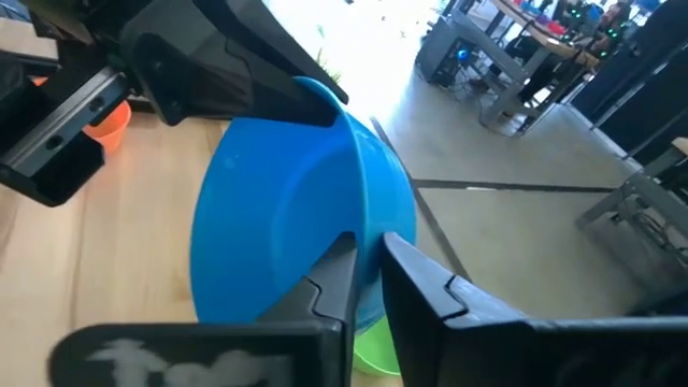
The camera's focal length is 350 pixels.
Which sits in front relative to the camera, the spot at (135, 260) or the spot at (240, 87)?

the spot at (240, 87)

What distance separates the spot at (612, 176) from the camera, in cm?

359 centimeters

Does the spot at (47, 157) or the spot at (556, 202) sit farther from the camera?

the spot at (556, 202)

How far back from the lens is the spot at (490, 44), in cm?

313 centimeters

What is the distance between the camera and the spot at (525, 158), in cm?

308 centimeters

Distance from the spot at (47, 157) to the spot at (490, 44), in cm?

357 centimeters

